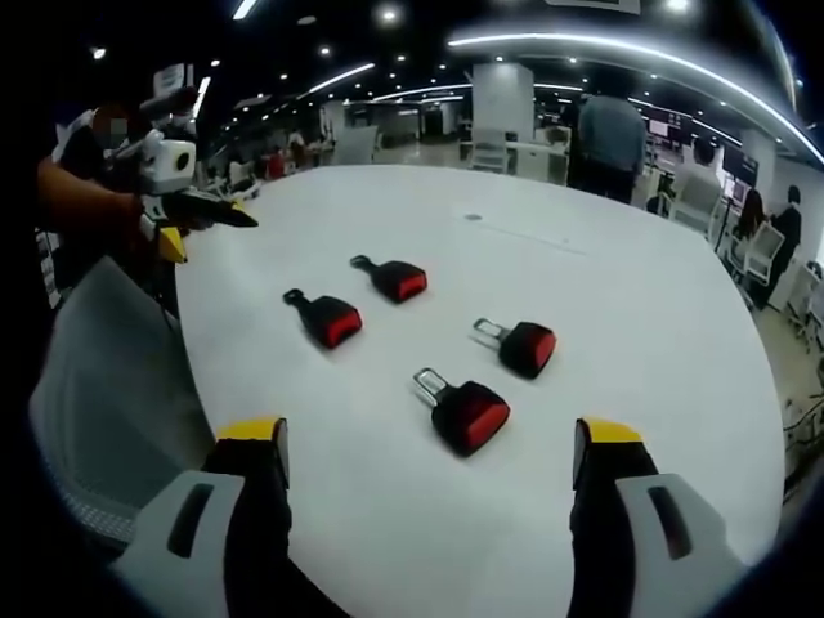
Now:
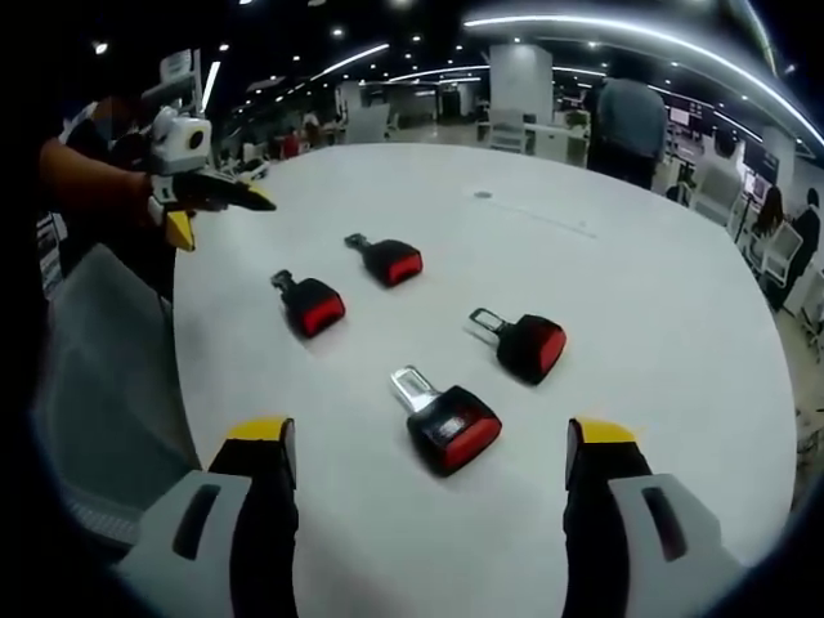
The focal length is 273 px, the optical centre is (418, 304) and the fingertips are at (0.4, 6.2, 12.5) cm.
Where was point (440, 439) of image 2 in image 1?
[461, 424]
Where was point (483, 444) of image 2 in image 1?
[496, 427]
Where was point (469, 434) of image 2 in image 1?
[484, 418]
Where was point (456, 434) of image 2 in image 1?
[474, 419]
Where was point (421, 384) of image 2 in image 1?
[438, 382]
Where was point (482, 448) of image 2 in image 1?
[495, 430]
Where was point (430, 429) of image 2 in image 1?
[453, 417]
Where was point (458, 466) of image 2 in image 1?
[477, 447]
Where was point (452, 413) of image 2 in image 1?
[470, 403]
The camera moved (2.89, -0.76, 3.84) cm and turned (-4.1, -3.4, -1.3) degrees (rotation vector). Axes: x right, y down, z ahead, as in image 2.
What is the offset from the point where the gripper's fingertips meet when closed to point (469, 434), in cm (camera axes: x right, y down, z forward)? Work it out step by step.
Match in image 1: (484, 418)
Lens distortion: small
Corrected for the turn = (484, 418) rotated by (4.1, 3.4, 1.3) degrees = (497, 399)
Parallax in y = 399 − 434 = -35 px
Pixels from centre = 399 − 304 = 95 px
Depth = (focal length × move down − pixels from centre × move ahead) ÷ parallax = (273 × (-0.76) − 95 × 3.84) ÷ (-35) = (-207.48 − 364.8) ÷ (-35) = -572.28 ÷ (-35) = 16.4 cm
Right of the camera ≈ 3.3 cm
Down from the camera ≈ 8.6 cm
Offset = (right, down, depth) − fingertips = (3.3, 8.6, 16.4) − (0.4, 6.2, 12.5) = (2.9, 2.4, 3.9) cm
Between the fingers? no
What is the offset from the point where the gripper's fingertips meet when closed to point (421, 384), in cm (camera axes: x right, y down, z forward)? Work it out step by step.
Match in image 1: (438, 382)
Lens distortion: small
Corrected for the turn = (438, 382) rotated by (4.1, 3.4, 1.3) degrees = (452, 362)
Parallax in x = 452 − 421 = 31 px
Pixels from centre = 452 − 418 = 34 px
Depth = (focal length × move right − pixels from centre × move ahead) ÷ parallax = (273 × 2.89 − 34 × 3.84) ÷ 31 = (788.97 − 130.56) ÷ 31 = 658.41 ÷ 31 = 21.2 cm
Right of the camera ≈ 0.2 cm
Down from the camera ≈ 6.4 cm
Offset = (right, down, depth) − fingertips = (0.2, 6.4, 21.2) − (0.4, 6.2, 12.5) = (-0.2, 0.2, 8.7) cm
Between the fingers? no
